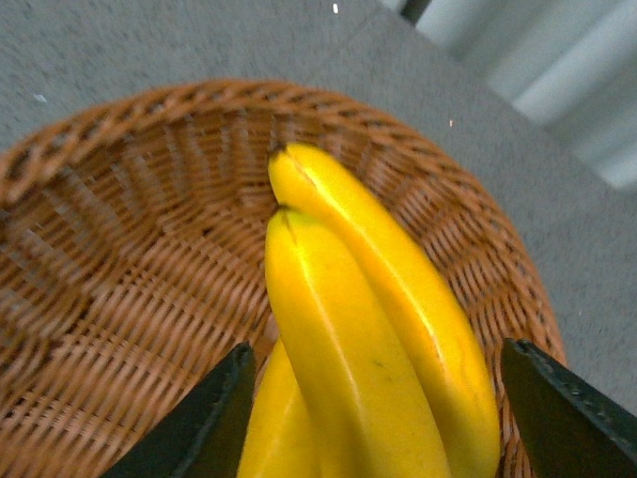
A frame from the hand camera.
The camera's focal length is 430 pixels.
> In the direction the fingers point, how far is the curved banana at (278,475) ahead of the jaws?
0.015 m
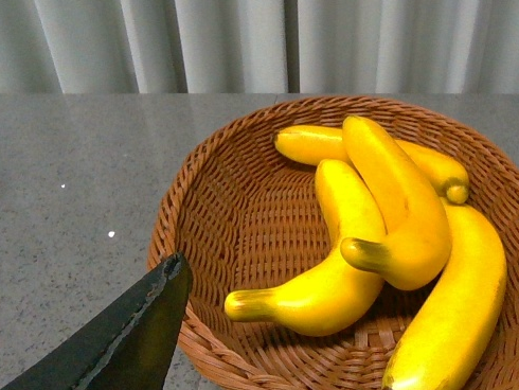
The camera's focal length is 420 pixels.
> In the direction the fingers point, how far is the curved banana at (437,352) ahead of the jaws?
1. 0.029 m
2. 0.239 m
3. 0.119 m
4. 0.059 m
4. 0.059 m
